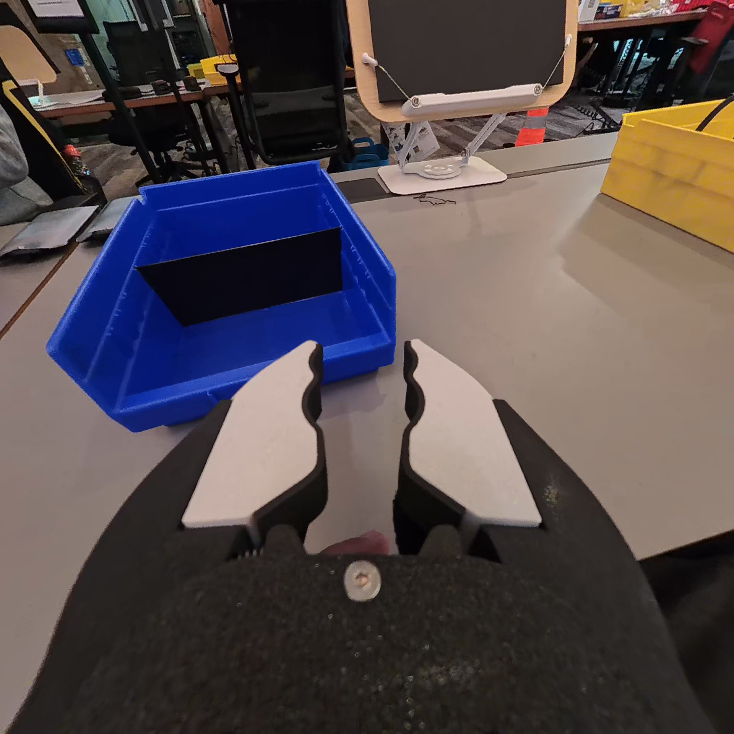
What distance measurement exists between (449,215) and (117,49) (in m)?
3.24

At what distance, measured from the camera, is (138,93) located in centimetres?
170.7

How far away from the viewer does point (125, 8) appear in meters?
3.42

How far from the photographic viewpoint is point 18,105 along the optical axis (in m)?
0.79

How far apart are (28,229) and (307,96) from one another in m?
1.46

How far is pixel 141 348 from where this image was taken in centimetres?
25.6

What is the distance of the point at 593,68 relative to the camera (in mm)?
3954

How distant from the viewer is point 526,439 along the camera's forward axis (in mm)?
79

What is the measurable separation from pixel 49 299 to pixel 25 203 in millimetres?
651

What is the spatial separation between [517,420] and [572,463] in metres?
0.18

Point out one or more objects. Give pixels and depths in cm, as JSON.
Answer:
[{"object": "grey table", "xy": [536, 316], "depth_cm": 32.2}, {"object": "blue bin", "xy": [119, 358], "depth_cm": 22.7}]

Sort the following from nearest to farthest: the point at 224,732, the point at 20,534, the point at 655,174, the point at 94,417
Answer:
1. the point at 224,732
2. the point at 20,534
3. the point at 94,417
4. the point at 655,174

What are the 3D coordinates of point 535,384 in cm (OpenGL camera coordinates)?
(14.5, -1.5, -26.5)

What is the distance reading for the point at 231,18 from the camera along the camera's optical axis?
121.1 cm

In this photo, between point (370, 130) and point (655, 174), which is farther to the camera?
point (370, 130)

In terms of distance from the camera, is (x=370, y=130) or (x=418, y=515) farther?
(x=370, y=130)

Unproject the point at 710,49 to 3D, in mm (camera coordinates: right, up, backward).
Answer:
(2138, 1981, -1919)

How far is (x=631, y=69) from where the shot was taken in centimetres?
385.4
